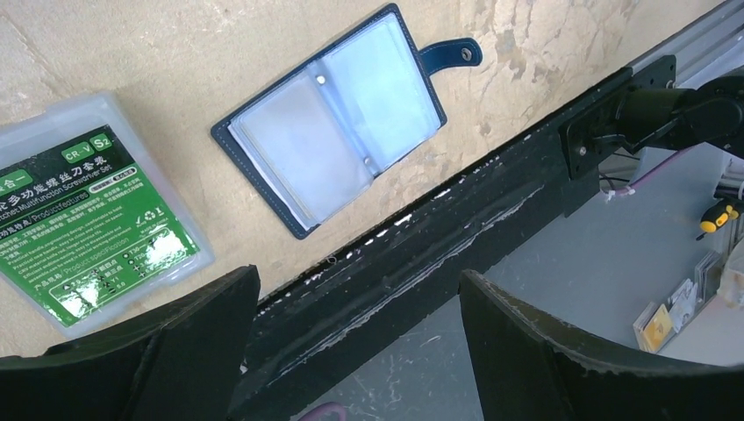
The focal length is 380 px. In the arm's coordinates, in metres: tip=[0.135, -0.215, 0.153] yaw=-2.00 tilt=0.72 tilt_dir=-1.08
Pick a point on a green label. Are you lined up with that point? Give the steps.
Green label: at (94, 236)
Going straight down, the gripper lands at: (271, 198)
Error right in the picture ≈ -0.099 m
Error up in the picture ≈ 0.000 m
Picture right, in the arm's axes = (cos(yaw), sin(yaw)) = (cos(-2.00), sin(-2.00)) = (-0.416, -0.909)
Picture up, in the arm's axes = (-sin(yaw), cos(yaw)) = (0.909, -0.416)
Move = error right · picture right + error up · picture up = -0.099 · (-0.416, -0.909) + 0.000 · (0.909, -0.416) = (0.041, 0.090) m
Target = tip + move = (0.135, -0.215) + (0.041, 0.090) = (0.176, -0.125) m
Length of the move = √(0.041² + 0.090²) = 0.099 m
Lined up (within 0.02 m)? 0.099 ≥ 0.02, so no
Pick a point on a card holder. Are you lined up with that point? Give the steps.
Card holder: at (321, 132)
Going straight down, the gripper lands at: (271, 198)
Error right in the picture ≈ 0.034 m
Error up in the picture ≈ 0.045 m
Picture right, in the arm's axes = (cos(yaw), sin(yaw)) = (cos(-2.00), sin(-2.00)) = (-0.416, -0.909)
Picture up, in the arm's axes = (-sin(yaw), cos(yaw)) = (0.909, -0.416)
Move = error right · picture right + error up · picture up = 0.034 · (-0.416, -0.909) + 0.045 · (0.909, -0.416) = (0.027, -0.050) m
Target = tip + move = (0.135, -0.215) + (0.027, -0.050) = (0.162, -0.265) m
Length of the move = √(0.027² + (-0.050)²) = 0.057 m
Lined up (within 0.02 m)? 0.057 ≥ 0.02, so no
